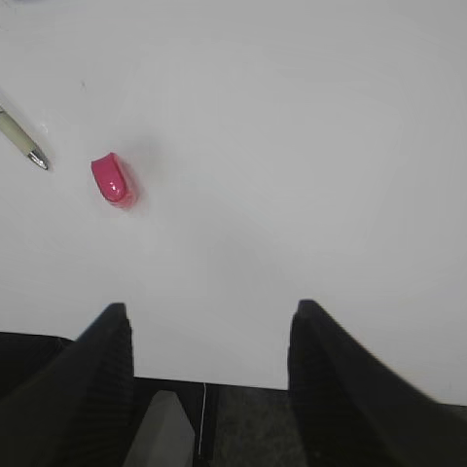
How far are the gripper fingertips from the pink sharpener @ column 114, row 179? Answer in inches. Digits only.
8.8
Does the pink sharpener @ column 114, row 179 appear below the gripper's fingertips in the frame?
no
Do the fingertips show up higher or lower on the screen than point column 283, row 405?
higher
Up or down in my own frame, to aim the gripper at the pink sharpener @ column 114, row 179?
down
